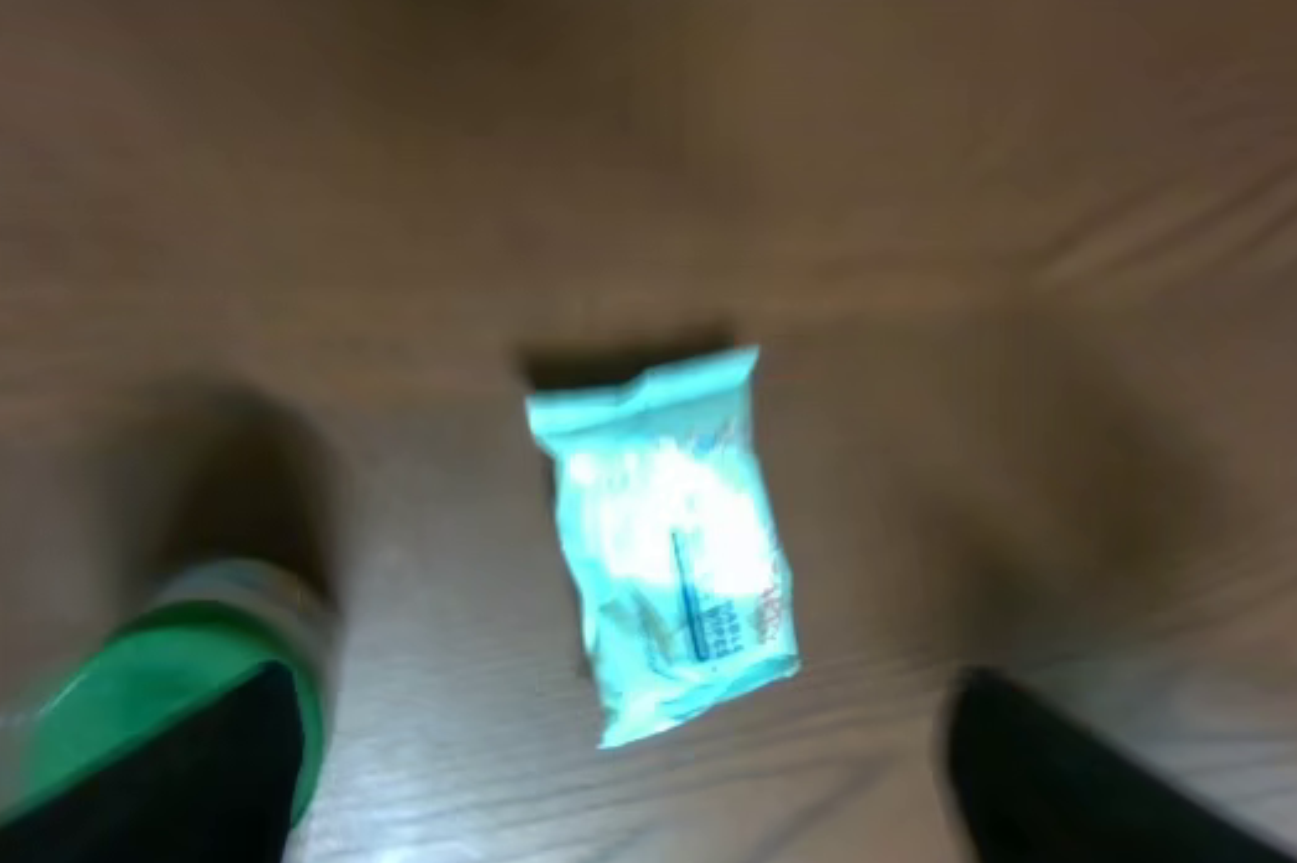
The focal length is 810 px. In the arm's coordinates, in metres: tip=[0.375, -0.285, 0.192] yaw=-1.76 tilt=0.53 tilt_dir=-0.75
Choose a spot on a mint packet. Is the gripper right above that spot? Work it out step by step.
Mint packet: at (660, 502)
Where the gripper would land: (448, 509)
Gap right in the picture: about 0.069 m
Gap up in the picture: about 0.004 m
Picture right, in the arm's axes = (cos(yaw), sin(yaw)) = (cos(-1.76), sin(-1.76)) = (-0.188, -0.982)
Picture up, in the arm's axes = (-sin(yaw), cos(yaw)) = (0.982, -0.188)
Move = gap right * picture right + gap up * picture up = 0.069 * (-0.188, -0.982) + 0.004 * (0.982, -0.188) = (-0.009, -0.069) m
Goal = tip + move = (0.375, -0.285) + (-0.009, -0.069) = (0.366, -0.354) m
Length of the move = sqrt((-0.009)^2 + (-0.069)^2) = 0.070 m
Lined up (within 0.02 m)? 0.070 >= 0.02, so no
